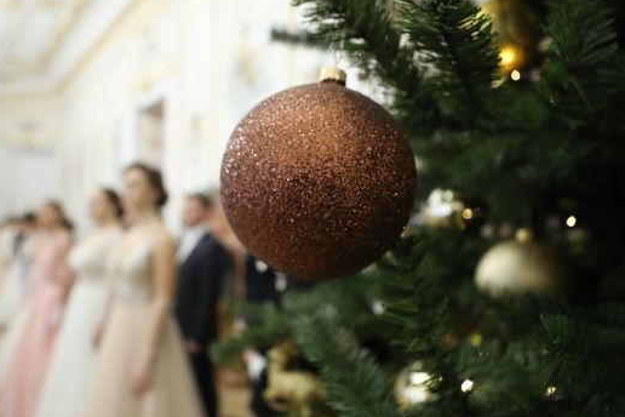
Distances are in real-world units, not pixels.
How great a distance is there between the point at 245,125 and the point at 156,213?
203 cm

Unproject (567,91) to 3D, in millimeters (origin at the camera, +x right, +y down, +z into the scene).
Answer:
(255, -116, 517)

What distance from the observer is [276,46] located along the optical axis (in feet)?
13.4

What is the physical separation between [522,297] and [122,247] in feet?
6.54

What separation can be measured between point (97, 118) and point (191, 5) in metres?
4.32

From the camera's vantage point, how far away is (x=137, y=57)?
7018 mm

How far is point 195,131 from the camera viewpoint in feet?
17.4

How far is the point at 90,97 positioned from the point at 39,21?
1481 mm

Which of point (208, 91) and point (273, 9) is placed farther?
point (208, 91)

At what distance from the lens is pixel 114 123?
8.09m

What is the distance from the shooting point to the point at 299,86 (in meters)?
0.46

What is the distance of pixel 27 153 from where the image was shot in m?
12.3

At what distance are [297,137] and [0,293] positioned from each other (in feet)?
26.3

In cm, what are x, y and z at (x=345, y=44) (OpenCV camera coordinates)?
(3, -17, 53)

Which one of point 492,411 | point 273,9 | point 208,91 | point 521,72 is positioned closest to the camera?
point 492,411

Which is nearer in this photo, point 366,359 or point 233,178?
point 233,178

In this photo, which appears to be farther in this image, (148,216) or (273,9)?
(273,9)

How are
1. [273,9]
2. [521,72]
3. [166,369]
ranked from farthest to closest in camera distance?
[273,9]
[166,369]
[521,72]

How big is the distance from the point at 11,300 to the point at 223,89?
4.45m

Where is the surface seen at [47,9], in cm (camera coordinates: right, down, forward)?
(-442, -330, 846)

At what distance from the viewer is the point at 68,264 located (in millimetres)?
3596

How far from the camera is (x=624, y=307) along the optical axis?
0.62 m

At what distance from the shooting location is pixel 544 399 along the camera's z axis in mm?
581
